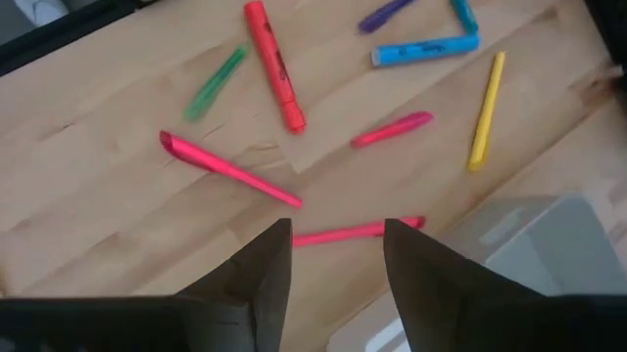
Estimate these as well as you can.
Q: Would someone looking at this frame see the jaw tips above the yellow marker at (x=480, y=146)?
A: no
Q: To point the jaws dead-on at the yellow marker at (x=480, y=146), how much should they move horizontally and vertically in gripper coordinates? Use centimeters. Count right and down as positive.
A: [+17.1, +3.0]
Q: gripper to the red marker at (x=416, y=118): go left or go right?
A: right
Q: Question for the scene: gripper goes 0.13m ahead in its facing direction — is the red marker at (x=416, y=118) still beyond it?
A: yes
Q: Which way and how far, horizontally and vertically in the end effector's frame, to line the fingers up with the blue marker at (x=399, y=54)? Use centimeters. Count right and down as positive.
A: [+7.5, -6.1]
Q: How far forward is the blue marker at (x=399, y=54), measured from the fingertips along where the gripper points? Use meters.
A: 0.235
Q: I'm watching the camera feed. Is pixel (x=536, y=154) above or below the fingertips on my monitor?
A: above
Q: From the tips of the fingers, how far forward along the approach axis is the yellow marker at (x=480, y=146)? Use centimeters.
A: 23.3
